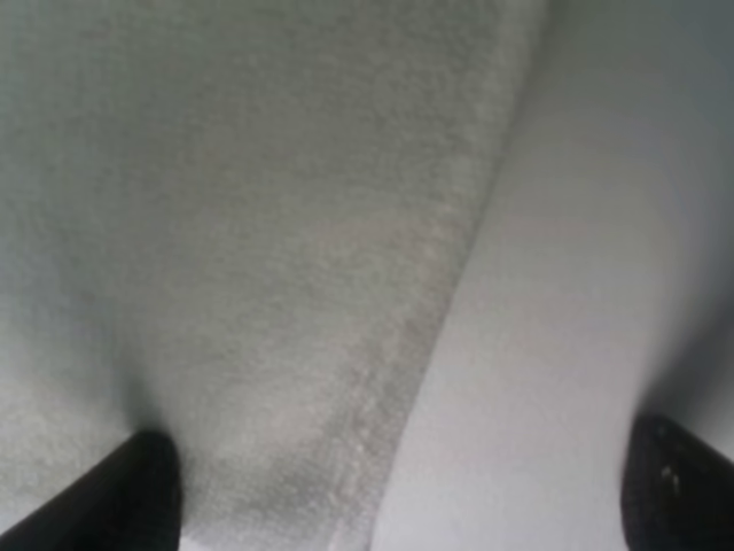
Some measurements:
Prompt: The point at (622, 355) from the point at (77, 448), distance?
(A) 1.6cm
(B) 2.9cm
(C) 5.1cm
(D) 9.1cm
Response: D

Prompt: What's the distance to the point at (45, 62) from the camera position?
(A) 9.2cm
(B) 5.0cm
Response: A

Prompt: Depth to the point at (247, 447), please.
(A) 11.8cm
(B) 8.2cm
Response: A

Prompt: The point at (247, 447) to the point at (45, 62), how far?
(A) 3.8cm
(B) 11.6cm
(C) 6.6cm
Response: C

Prompt: If I'm looking through this camera, how far away is the point at (284, 429)?
(A) 11.6cm
(B) 19.1cm
(C) 4.2cm
(D) 7.0cm
Response: A

